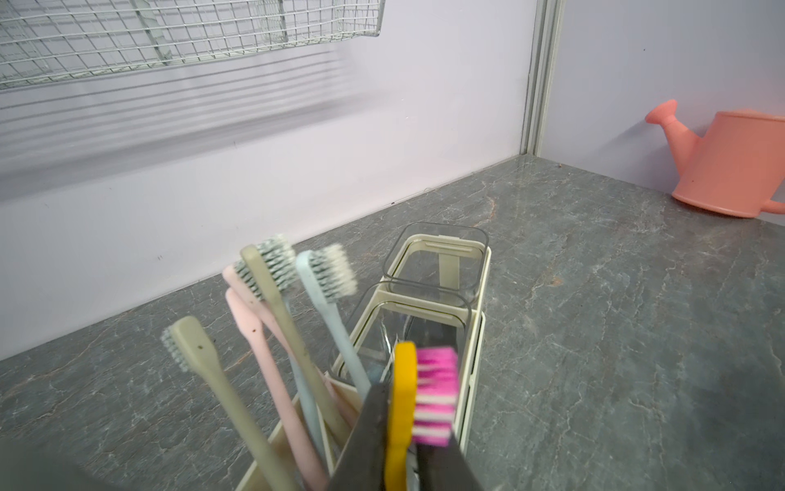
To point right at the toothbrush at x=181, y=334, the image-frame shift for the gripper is up.
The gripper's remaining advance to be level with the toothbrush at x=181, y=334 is 1.7 centimetres.
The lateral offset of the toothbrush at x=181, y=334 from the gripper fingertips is 8.2 centimetres left.
